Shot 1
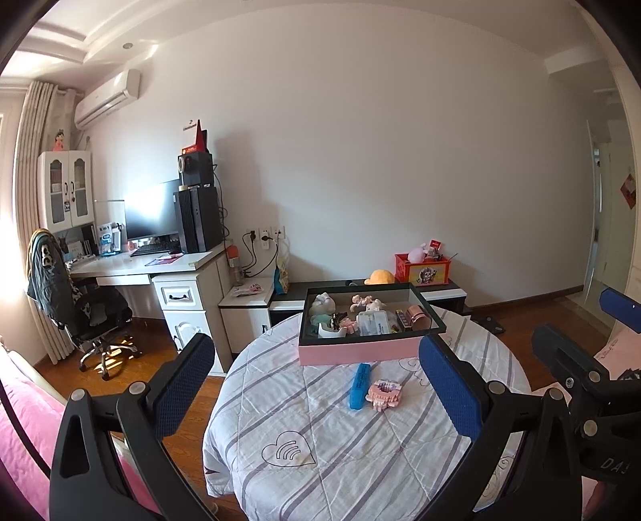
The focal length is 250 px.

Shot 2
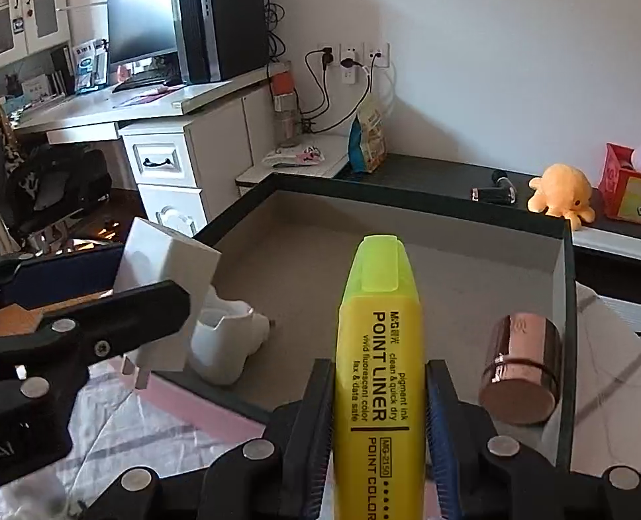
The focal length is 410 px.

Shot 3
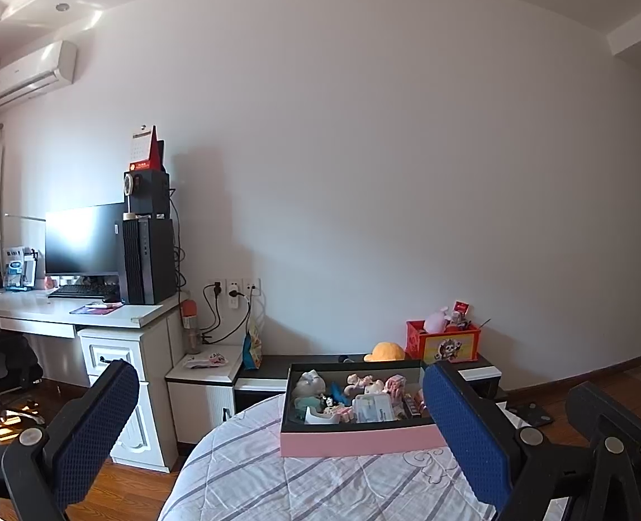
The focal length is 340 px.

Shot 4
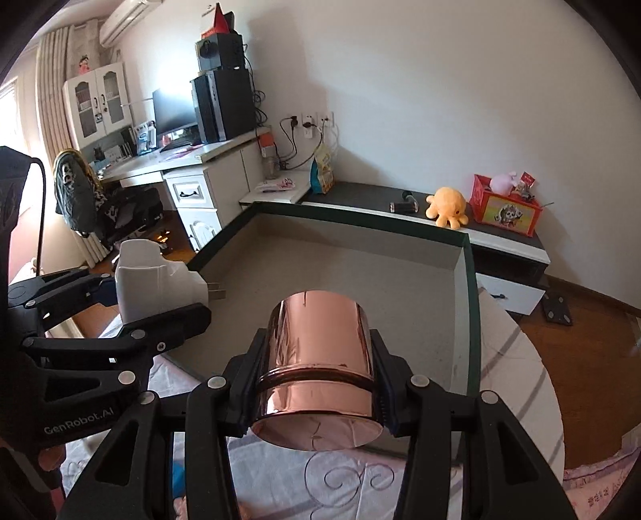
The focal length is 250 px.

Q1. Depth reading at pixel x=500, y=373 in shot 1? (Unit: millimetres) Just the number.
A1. 321

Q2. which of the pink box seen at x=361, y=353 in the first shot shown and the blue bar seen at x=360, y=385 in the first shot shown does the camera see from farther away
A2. pink box

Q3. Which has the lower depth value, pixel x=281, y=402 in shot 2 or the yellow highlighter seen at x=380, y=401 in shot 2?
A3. yellow highlighter seen at x=380, y=401 in shot 2

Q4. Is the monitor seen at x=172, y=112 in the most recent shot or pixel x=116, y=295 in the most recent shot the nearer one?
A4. pixel x=116, y=295 in the most recent shot

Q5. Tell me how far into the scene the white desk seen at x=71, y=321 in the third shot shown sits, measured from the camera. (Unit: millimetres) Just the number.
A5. 1103

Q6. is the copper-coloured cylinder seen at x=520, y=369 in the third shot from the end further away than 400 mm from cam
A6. no

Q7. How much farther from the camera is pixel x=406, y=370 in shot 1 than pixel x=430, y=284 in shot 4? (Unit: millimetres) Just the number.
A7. 128

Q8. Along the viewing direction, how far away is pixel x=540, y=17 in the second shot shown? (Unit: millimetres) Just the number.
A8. 913

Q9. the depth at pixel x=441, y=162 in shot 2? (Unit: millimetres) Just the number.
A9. 1295

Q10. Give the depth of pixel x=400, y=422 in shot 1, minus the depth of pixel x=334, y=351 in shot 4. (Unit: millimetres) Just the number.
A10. 203

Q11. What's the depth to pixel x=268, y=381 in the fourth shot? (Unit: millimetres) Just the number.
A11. 77

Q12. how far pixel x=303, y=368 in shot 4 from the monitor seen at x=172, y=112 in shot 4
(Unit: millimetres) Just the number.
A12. 1746

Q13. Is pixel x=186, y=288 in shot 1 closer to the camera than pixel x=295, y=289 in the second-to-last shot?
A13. yes

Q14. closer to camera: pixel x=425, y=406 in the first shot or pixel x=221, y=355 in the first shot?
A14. pixel x=425, y=406 in the first shot

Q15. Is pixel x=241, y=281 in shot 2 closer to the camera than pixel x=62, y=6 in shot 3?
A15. yes

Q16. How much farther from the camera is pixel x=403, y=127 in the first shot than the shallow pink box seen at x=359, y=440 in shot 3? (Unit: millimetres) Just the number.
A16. 950

